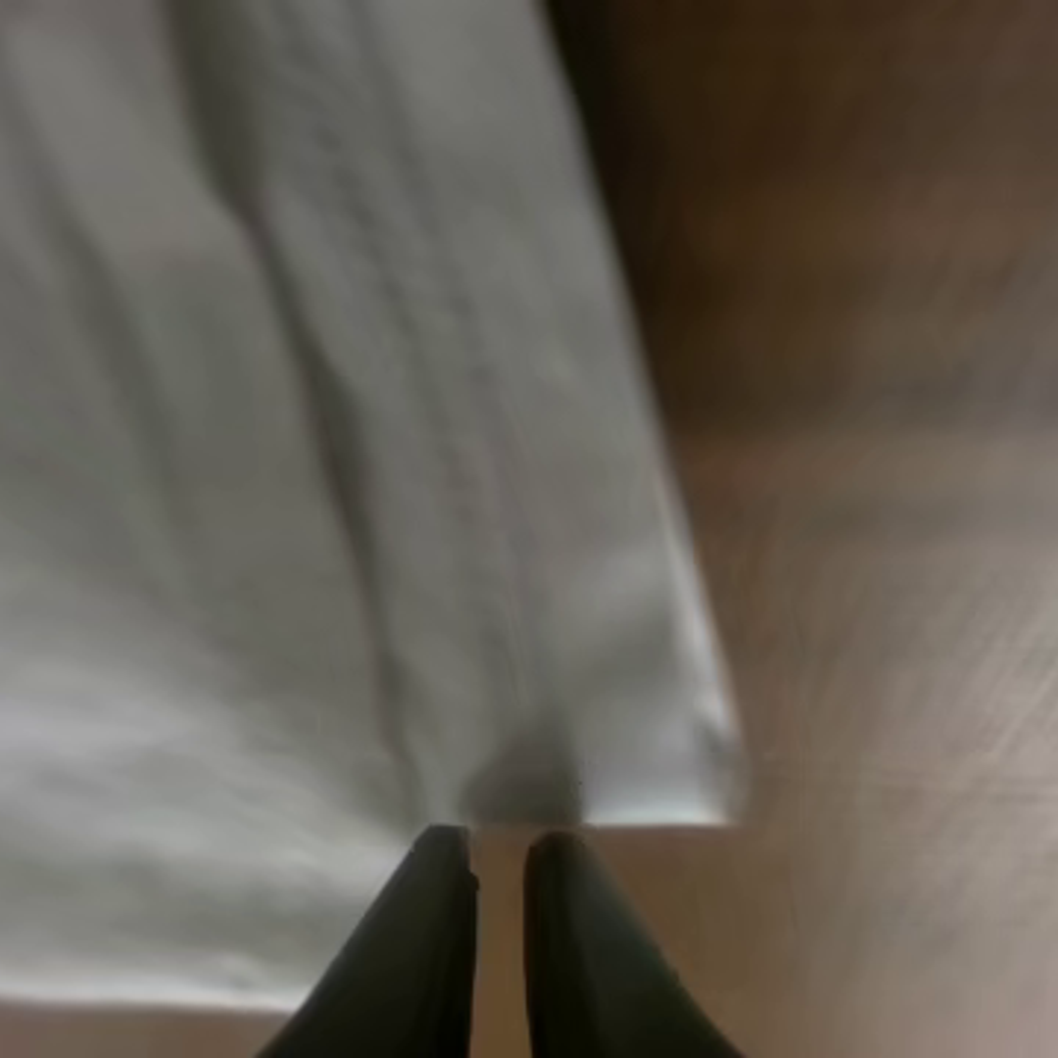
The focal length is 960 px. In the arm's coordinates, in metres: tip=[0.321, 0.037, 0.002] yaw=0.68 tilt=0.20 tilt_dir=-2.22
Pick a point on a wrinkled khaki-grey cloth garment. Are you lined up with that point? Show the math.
Wrinkled khaki-grey cloth garment: pixel (130, 574)
Where the gripper would land: (519, 782)
Error right in the image ≈ -0.043 m
Error up in the image ≈ 0.022 m
Image right, in the arm's axes = (cos(yaw), sin(yaw)) = (cos(0.68), sin(0.68)) = (0.778, 0.629)
Image up, in the arm's axes = (-sin(yaw), cos(yaw)) = (-0.629, 0.778)
Move = error right * image right + error up * image up = -0.043 * (0.778, 0.629) + 0.022 * (-0.629, 0.778) = (-0.047, -0.010) m
Target = tip + move = (0.321, 0.037) + (-0.047, -0.010) = (0.274, 0.027) m
Length of the move = sqrt((-0.047)^2 + (-0.010)^2) = 0.048 m
Lined up (within 0.02 m)? 0.048 >= 0.02, so no
